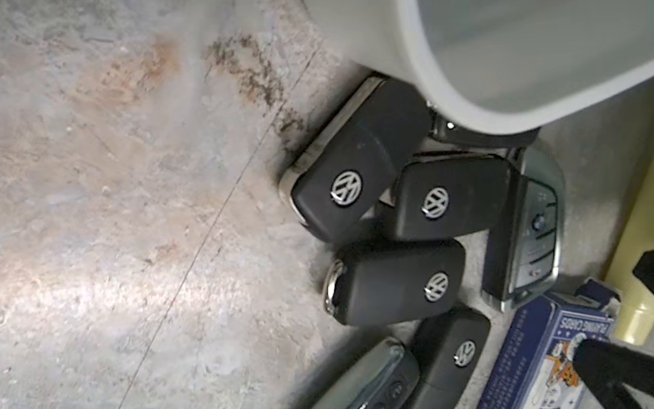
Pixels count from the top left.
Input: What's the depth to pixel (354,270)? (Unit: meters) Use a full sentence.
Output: Pixel (354,270) is at a depth of 0.219 metres.
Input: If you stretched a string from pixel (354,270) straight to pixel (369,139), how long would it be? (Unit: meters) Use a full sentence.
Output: Pixel (354,270) and pixel (369,139) sit about 0.052 metres from each other.
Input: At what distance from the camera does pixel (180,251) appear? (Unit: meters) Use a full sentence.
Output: Seen from the camera, pixel (180,251) lies at a depth of 0.185 metres.
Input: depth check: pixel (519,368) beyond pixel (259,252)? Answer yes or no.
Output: yes
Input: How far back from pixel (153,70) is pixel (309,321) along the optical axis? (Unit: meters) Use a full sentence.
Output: The depth gap between pixel (153,70) and the farther pixel (309,321) is 0.075 metres.
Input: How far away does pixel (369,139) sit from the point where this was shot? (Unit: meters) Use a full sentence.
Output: The depth at pixel (369,139) is 0.196 metres.
